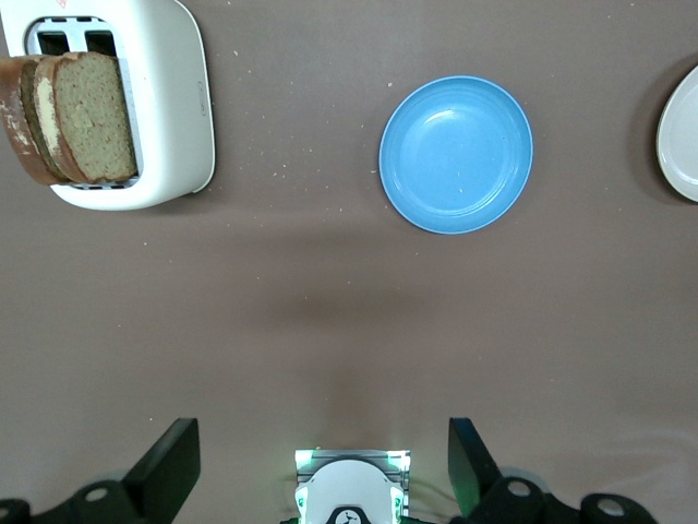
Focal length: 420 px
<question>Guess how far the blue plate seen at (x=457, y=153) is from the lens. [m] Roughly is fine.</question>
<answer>0.56 m</answer>
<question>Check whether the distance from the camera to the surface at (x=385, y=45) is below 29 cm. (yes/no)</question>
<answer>no</answer>
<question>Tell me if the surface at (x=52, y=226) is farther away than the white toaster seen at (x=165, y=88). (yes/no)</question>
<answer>yes</answer>
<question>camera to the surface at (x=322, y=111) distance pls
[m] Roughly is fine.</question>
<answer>0.55 m</answer>
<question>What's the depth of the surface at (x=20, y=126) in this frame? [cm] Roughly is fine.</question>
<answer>33 cm</answer>
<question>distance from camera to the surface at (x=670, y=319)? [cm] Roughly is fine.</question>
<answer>64 cm</answer>
